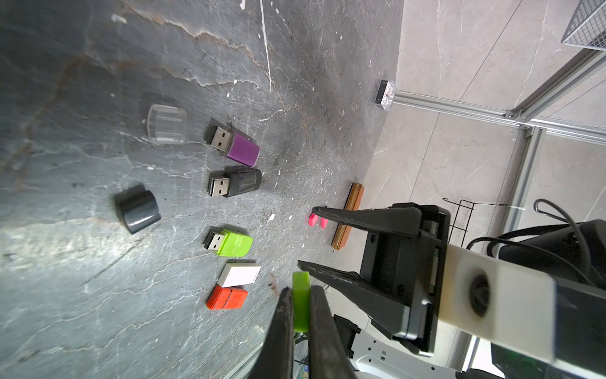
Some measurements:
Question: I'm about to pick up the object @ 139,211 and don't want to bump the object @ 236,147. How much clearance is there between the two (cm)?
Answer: 4.1

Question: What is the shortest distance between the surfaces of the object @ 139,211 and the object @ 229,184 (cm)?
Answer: 3.5

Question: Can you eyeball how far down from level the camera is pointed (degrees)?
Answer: 21

